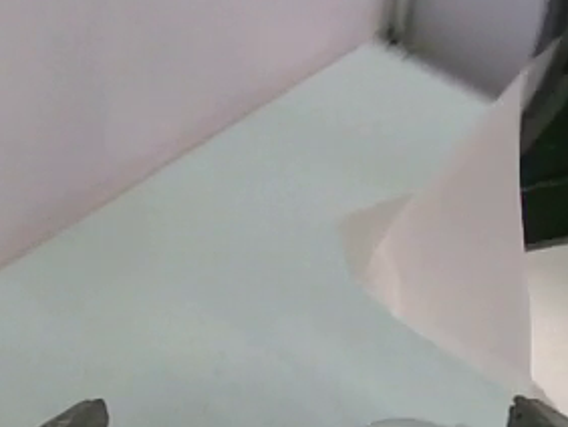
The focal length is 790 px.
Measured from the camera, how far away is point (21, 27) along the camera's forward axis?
675 millimetres

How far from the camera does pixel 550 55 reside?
0.26 metres

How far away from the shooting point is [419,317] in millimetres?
256

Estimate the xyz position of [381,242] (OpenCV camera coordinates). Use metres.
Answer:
(0.034, 0.010, 0.271)

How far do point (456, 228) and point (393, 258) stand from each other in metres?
0.03

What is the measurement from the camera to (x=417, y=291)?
0.26 metres

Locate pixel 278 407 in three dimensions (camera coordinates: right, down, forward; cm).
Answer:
(-0.4, 16.0, 63.7)

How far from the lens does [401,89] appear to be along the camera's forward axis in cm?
93.8

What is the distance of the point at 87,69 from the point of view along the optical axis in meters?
0.74

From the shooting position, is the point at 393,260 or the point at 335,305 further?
the point at 335,305

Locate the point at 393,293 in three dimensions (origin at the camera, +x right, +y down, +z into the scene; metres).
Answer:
(0.037, 0.027, 0.264)

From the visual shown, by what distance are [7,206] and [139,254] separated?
0.13 metres

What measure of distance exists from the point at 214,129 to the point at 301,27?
0.16 metres

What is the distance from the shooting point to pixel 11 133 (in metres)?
0.71

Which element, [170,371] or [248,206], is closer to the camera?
[170,371]

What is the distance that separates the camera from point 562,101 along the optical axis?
25.0 centimetres

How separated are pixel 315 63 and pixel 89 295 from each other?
42.3 cm

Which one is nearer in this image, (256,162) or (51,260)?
(51,260)

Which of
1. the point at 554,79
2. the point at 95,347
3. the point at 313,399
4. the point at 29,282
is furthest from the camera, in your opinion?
the point at 29,282

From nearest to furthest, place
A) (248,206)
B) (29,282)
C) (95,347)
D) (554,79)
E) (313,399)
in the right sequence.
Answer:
(554,79), (313,399), (95,347), (29,282), (248,206)

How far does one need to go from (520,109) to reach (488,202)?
34 millimetres

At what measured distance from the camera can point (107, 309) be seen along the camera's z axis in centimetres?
71.3

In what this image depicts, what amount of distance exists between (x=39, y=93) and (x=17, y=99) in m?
0.02
